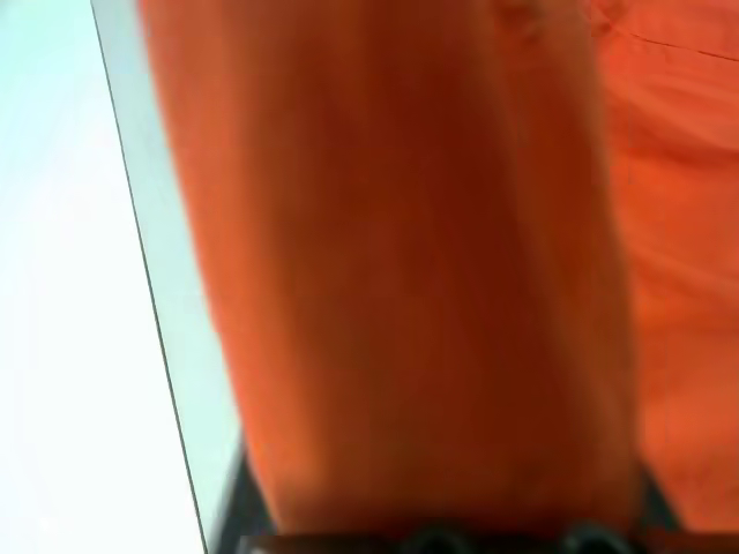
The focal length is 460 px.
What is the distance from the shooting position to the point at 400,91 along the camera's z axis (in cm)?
8.2

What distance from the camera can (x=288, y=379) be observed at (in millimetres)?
75

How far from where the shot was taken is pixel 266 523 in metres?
0.070

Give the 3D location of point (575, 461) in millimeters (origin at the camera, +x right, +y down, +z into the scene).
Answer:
(32, 30, 72)

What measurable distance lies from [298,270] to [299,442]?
0.092 ft

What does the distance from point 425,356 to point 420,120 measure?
0.042 m

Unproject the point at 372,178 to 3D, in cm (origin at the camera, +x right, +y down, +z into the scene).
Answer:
(0.0, -1.7, 8.1)

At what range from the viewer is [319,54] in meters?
0.081

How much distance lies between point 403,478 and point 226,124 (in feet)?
0.221

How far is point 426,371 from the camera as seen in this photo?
75 mm

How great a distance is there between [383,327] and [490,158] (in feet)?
0.115

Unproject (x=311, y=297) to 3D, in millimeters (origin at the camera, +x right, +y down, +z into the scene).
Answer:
(-10, 4, 76)

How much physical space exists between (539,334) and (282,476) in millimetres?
48

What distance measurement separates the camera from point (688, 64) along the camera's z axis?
0.192m

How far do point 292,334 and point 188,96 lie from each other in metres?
0.049

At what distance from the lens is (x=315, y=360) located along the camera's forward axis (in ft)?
0.245

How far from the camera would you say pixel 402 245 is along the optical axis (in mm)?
79

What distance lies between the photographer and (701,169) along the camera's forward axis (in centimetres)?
18.7
